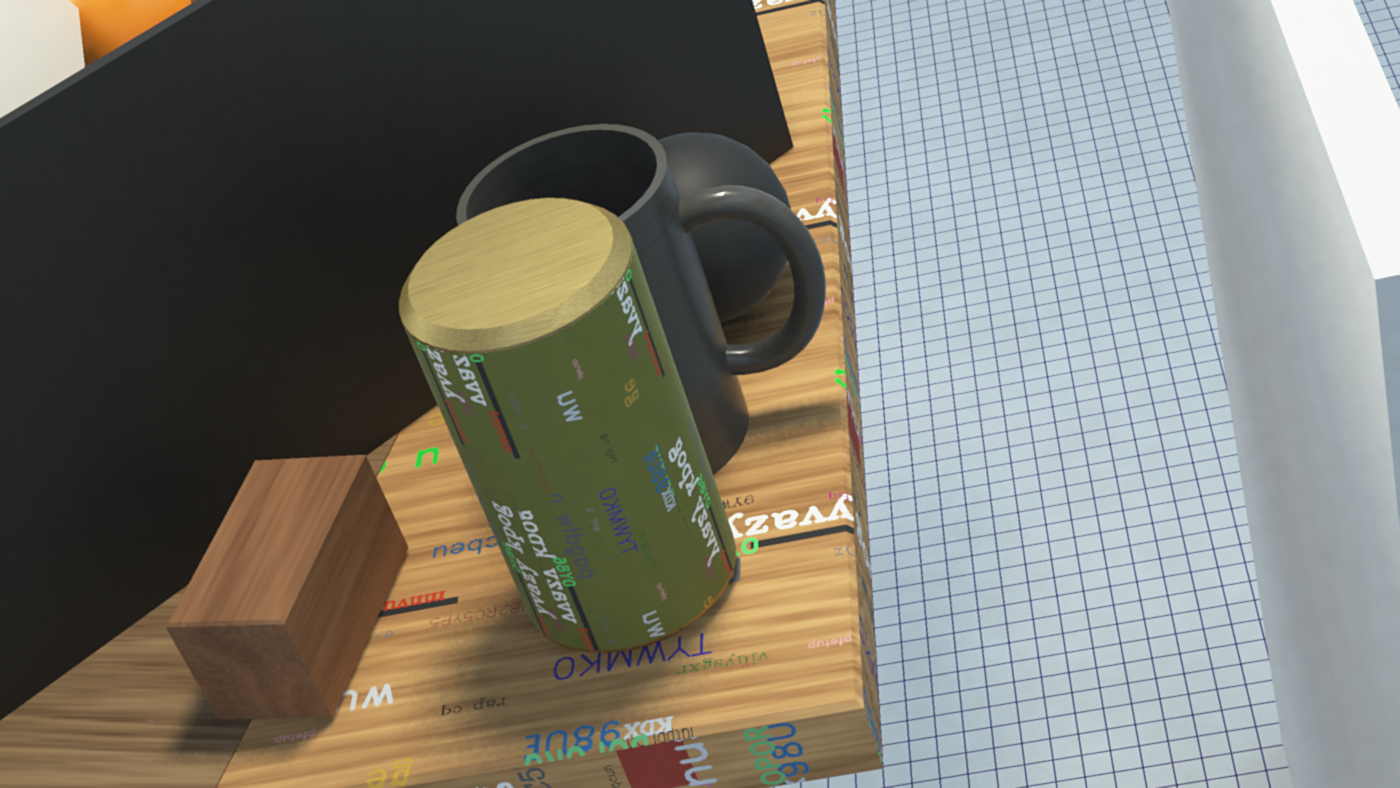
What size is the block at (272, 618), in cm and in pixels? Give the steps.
Actual size: about 8.6 cm
Edges: (228, 718), (345, 456)
Apparent size = sqrt((345 - 228)^2 + (718 - 456)^2) = 287 px
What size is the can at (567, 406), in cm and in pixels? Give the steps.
Actual size: about 13.3 cm
Edges: (489, 211), (660, 639)
Apparent size = sqrt((660 - 489)^2 + (639 - 211)^2) = 461 px
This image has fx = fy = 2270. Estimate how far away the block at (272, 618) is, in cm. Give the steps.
Distance = focal length * actual size / apparent size = 2270 * 8.6 / 287 = 68.0 cm
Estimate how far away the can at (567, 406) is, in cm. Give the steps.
Distance = focal length * actual size / apparent size = 2270 * 13.3 / 461 = 65.5 cm
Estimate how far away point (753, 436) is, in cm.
72.5
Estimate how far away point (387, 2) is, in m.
0.714
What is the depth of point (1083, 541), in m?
1.572
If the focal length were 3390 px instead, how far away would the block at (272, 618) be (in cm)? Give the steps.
Distance = focal length * actual size / apparent size = 3390 * 8.6 / 287 = 101.6 cm
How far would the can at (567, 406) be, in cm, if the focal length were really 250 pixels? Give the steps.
Distance = focal length * actual size / apparent size = 250 * 13.3 / 461 = 7.2 cm
